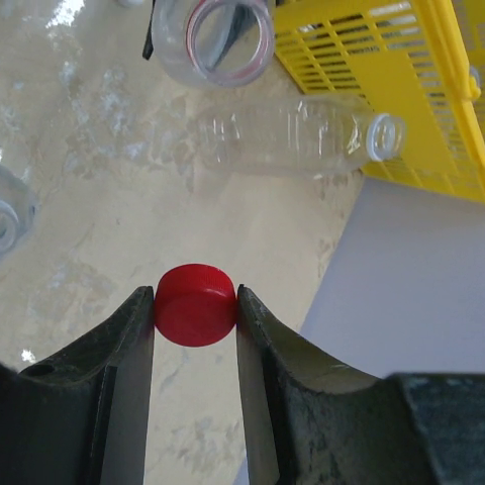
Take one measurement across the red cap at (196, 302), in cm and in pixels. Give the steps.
Real span ≈ 3.1 cm
Opposite edges: (196, 264), (196, 346)
Span in pixels = 346 - 264 = 82 px
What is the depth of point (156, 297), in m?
0.141
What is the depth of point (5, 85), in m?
0.353
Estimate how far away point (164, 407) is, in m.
0.563
